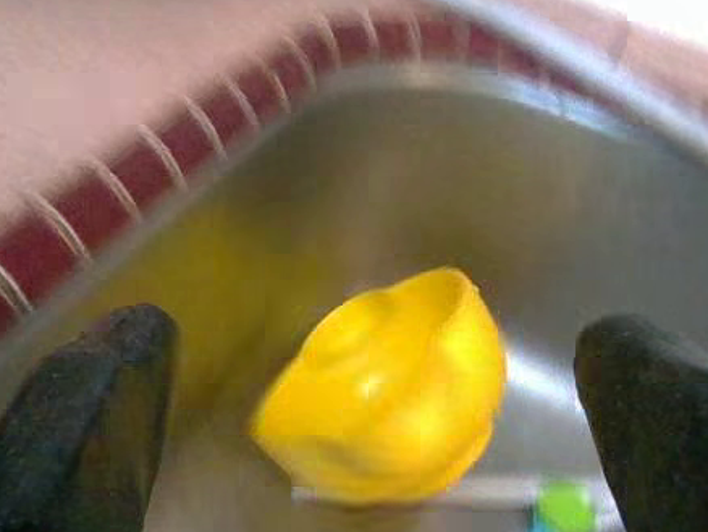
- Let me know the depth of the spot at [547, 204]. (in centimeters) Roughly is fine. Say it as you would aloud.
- twenty-seven centimetres
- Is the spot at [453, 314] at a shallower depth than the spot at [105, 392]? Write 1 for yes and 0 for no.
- 0
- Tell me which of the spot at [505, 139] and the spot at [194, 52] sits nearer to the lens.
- the spot at [194, 52]
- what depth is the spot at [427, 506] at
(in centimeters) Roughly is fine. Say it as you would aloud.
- twenty-eight centimetres
